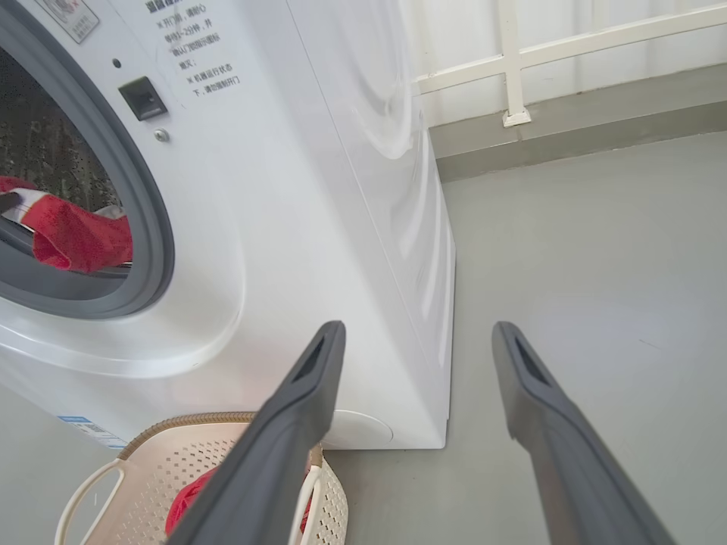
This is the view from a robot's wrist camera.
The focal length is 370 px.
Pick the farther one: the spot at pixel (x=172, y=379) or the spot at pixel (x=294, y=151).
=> The spot at pixel (x=172, y=379) is the more distant one.
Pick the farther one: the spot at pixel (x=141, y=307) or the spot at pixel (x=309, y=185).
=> The spot at pixel (x=141, y=307) is the more distant one.
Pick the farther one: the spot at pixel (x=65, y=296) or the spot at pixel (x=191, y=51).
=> The spot at pixel (x=65, y=296) is the more distant one.
